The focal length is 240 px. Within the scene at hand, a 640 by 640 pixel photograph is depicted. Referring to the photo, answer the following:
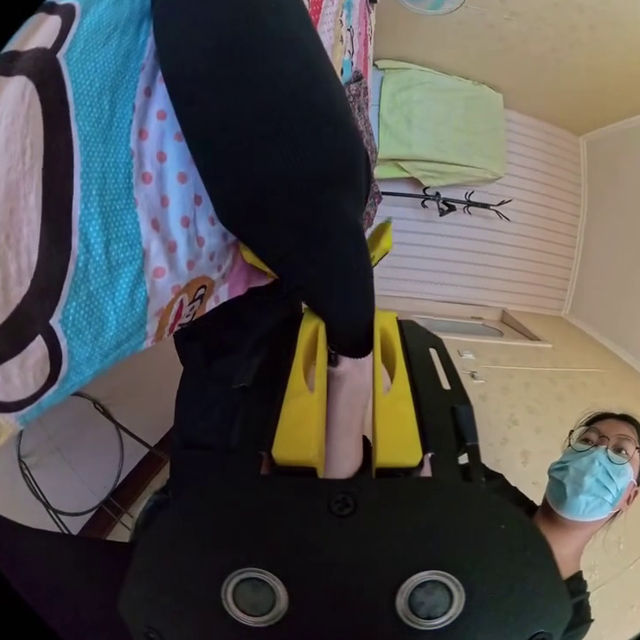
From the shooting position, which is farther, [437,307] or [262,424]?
[437,307]

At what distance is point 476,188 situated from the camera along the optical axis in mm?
1677

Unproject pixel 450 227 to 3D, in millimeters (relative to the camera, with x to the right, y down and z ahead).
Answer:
(1186, -866, 1938)

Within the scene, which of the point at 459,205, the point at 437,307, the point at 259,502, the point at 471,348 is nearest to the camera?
the point at 259,502

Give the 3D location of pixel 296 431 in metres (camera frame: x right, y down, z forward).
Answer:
(-0.008, 0.034, 0.070)

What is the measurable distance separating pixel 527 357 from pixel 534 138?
2161mm

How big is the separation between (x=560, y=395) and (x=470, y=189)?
70.47 inches

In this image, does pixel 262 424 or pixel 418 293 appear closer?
pixel 262 424

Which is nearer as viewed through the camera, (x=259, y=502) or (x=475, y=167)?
(x=259, y=502)

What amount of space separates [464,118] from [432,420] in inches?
91.07

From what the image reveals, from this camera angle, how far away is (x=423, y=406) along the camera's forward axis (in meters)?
0.072

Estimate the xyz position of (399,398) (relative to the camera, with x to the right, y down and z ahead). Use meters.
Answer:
(0.026, 0.026, 0.076)

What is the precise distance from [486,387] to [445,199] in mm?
1587

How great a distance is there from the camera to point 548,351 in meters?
1.228

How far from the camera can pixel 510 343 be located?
4.564 feet

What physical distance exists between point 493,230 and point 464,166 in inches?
28.37

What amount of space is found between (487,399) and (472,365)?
31.0cm

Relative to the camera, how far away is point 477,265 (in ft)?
6.592

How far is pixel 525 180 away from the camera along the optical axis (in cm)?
153.8

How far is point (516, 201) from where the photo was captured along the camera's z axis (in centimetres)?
163.9

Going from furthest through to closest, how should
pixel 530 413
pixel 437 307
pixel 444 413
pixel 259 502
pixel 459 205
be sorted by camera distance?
pixel 437 307 → pixel 459 205 → pixel 530 413 → pixel 444 413 → pixel 259 502

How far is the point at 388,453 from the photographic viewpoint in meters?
0.061

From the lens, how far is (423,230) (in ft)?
6.657
